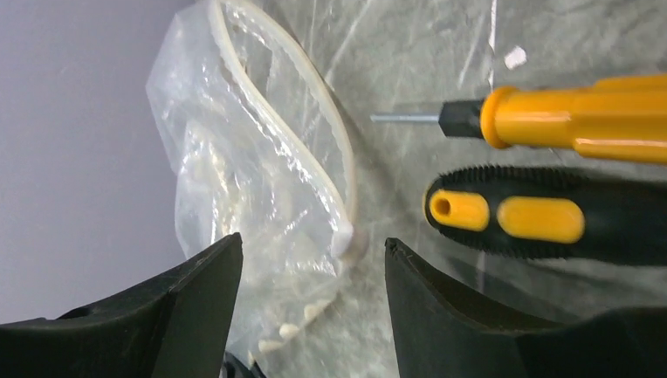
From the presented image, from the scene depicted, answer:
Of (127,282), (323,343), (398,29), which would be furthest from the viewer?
(127,282)

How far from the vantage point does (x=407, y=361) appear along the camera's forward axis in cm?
10.2

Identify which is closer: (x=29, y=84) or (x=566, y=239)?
(x=566, y=239)

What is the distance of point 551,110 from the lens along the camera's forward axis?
9.3 centimetres

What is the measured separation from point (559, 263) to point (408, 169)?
71mm

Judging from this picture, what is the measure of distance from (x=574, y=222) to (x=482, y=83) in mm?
62

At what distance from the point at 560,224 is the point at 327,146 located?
153 millimetres

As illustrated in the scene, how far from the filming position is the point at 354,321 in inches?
8.40

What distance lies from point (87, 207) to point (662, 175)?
64.5 centimetres

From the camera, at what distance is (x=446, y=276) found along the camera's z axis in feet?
0.328

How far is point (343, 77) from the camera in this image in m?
0.208

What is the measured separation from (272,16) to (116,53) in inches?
15.25

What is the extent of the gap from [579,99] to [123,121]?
2.016 ft

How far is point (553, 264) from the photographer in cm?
11.2

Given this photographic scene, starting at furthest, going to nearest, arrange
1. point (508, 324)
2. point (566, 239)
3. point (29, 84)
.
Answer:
point (29, 84), point (566, 239), point (508, 324)

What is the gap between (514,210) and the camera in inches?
3.73

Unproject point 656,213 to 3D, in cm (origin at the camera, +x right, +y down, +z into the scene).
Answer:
(6.4, 0.5, 7.5)

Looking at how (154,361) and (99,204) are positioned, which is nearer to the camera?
(154,361)

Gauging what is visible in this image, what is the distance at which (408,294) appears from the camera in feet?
0.334

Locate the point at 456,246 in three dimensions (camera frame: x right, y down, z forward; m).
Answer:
(0.047, 0.022, 0.145)

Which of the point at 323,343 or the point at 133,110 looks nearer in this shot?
the point at 323,343

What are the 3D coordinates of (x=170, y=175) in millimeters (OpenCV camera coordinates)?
(-263, -22, 605)

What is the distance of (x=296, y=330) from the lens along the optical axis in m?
0.262
